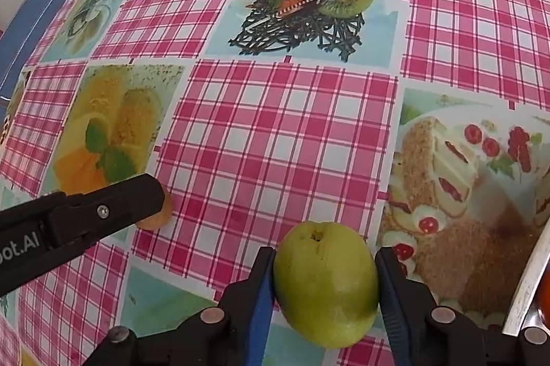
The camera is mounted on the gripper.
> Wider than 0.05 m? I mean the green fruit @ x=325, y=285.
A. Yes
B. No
B
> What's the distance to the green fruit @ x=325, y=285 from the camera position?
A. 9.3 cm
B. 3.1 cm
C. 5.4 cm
A
